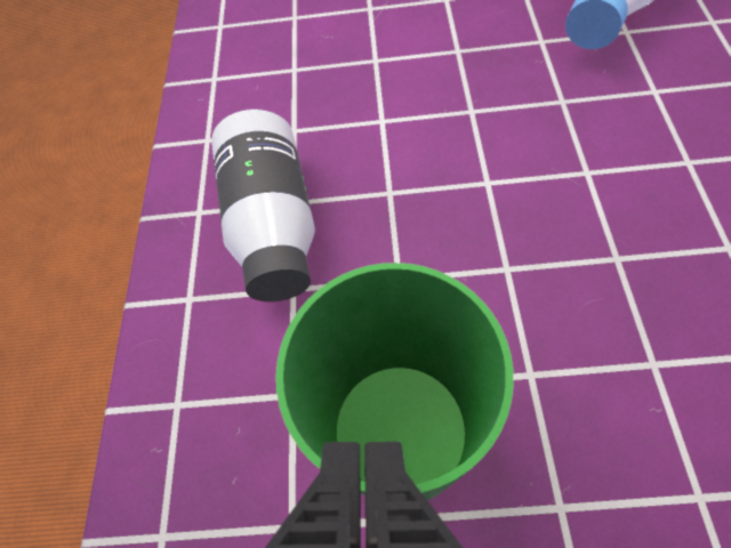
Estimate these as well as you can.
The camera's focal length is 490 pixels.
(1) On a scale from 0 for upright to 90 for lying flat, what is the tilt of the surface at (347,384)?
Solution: 2°
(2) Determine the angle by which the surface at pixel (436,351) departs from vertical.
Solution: 1°
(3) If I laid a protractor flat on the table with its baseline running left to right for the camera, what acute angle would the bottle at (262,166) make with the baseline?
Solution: 77°
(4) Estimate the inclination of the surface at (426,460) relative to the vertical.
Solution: 90°
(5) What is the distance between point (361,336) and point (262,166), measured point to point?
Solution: 101 millimeters
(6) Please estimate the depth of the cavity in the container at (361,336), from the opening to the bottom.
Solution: 93 millimeters
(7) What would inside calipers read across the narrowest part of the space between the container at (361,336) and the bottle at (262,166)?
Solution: 46 millimeters
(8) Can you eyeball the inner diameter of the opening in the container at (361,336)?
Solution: 58 millimeters
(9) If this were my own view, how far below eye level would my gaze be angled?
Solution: 62°
